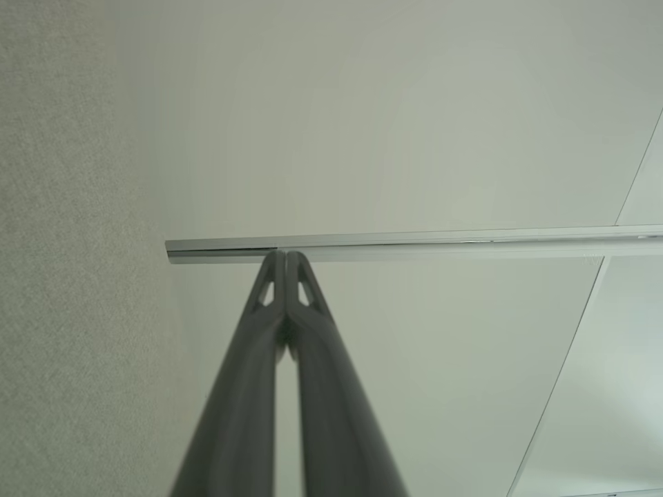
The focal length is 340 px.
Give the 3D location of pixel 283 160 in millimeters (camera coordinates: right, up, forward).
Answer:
(-84, 154, 578)

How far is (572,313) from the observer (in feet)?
2.563

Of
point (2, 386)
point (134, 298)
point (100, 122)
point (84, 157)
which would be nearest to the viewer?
point (2, 386)

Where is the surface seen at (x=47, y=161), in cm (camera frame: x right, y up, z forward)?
(-17.8, 5.5, 18.9)

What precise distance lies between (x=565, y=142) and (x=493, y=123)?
13.7cm

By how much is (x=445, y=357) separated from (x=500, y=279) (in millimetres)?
213

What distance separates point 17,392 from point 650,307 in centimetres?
106.6

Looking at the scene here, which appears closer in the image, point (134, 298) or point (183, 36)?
point (134, 298)

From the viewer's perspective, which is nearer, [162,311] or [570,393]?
[162,311]

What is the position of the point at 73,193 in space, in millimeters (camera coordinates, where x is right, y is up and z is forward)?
(-180, 38, 214)

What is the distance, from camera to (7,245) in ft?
0.518

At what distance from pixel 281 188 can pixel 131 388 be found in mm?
404

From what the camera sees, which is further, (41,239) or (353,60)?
(353,60)

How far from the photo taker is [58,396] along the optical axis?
19.1 centimetres

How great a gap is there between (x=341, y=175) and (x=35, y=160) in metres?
0.470

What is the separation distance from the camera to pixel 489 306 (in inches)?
29.83

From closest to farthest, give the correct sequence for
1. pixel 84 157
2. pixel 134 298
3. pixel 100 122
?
pixel 84 157 < pixel 100 122 < pixel 134 298

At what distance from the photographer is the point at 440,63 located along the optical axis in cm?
53.3

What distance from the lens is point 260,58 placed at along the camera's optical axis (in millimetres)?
504

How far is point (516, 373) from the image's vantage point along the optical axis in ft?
2.728

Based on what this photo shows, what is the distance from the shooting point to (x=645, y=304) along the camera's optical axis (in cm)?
78.1

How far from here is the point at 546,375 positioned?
2.757ft

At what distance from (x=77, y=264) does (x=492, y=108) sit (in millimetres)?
614
